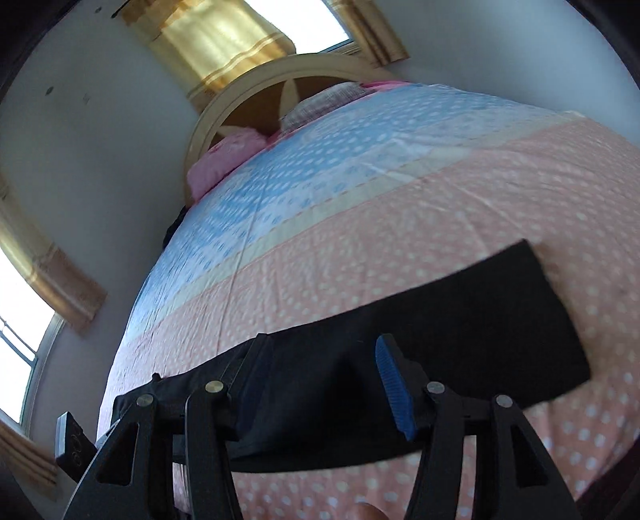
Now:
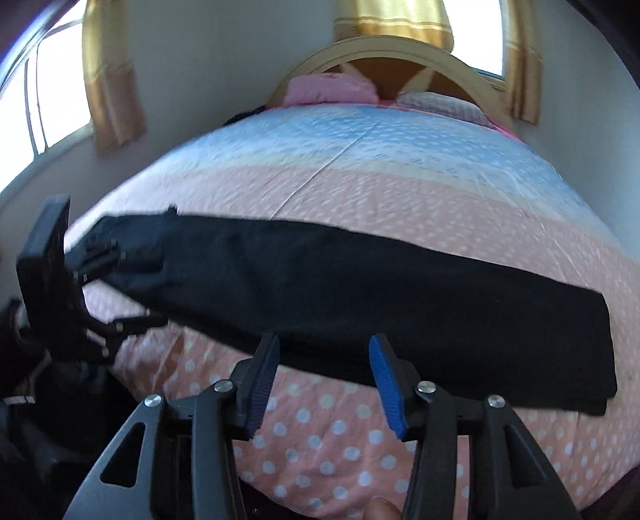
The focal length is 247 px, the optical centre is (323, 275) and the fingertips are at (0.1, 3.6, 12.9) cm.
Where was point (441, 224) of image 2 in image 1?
[332, 281]
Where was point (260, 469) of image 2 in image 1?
out of view
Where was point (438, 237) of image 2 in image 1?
[330, 302]
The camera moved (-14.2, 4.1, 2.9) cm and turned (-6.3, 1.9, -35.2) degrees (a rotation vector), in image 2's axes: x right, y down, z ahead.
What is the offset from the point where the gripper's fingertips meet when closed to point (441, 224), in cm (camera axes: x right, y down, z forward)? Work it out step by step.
Match in image 1: (332, 281)
Lens distortion: too large to triangulate
Estimated depth ≈ 28.2 cm
Right of the camera ≈ 14.9 cm
Down from the camera ≈ -6.5 cm
Offset = (right, down, depth) - fingertips = (14.9, -6.5, 28.2) - (0.1, 3.6, 12.9) = (14.8, -10.1, 15.3) cm
Would closing now pinch that exact spot? no
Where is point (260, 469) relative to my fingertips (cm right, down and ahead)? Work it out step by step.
Match in image 1: out of view, so can't triangulate
Estimated depth ≈ 12.5 cm
Right of the camera ≈ -4.3 cm
Down from the camera ≈ 13.2 cm
Offset = (right, down, depth) - fingertips = (-4.3, 13.2, 12.5) - (0.1, 3.6, 12.9) = (-4.4, 9.6, -0.4) cm
Would closing now pinch that exact spot? no
